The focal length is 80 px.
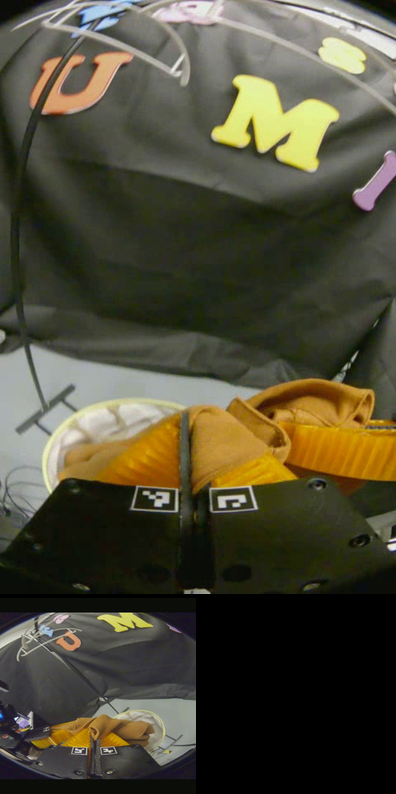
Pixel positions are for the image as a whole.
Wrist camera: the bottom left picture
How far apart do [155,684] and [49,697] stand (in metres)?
1.440

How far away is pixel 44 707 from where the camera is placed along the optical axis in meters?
1.063

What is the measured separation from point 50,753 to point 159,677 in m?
1.004

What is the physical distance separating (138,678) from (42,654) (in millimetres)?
1126

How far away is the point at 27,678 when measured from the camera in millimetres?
813

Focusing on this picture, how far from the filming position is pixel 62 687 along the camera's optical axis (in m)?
0.998

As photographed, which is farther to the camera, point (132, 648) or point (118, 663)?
point (118, 663)

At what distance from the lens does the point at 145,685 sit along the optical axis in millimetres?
891

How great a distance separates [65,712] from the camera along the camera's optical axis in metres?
1.270

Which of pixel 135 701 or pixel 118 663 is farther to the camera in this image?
pixel 135 701

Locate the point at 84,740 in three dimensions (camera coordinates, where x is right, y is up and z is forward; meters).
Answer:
(-0.017, -0.066, 0.091)

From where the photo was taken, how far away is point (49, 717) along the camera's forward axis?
3.594 ft

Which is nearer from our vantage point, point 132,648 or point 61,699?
point 132,648

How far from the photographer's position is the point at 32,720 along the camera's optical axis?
0.831 m

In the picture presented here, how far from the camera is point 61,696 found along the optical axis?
108.4cm

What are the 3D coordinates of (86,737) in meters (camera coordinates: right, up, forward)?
(-0.015, -0.064, 0.099)

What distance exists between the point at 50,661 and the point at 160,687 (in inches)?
51.27
